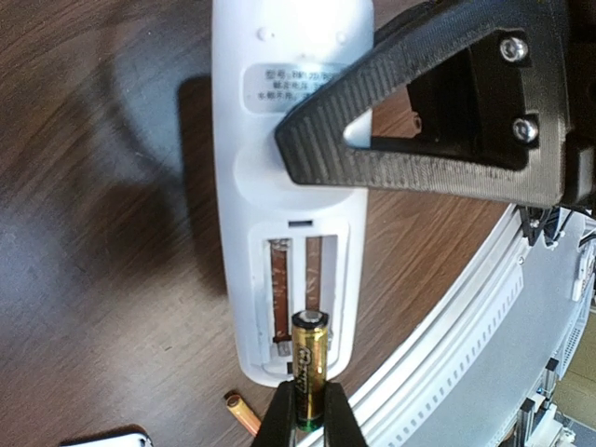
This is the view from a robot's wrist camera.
- Kindly provide the distance between point 324,160 and point 78,299. Give it in mm.
= 132
- Depth estimate for point 53,264, please. Give it in mm.
= 112
- Is point 120,228 further back in the scene than point 324,160?
= Yes
- So how far is point 507,240 from point 348,352 in mm?
= 270
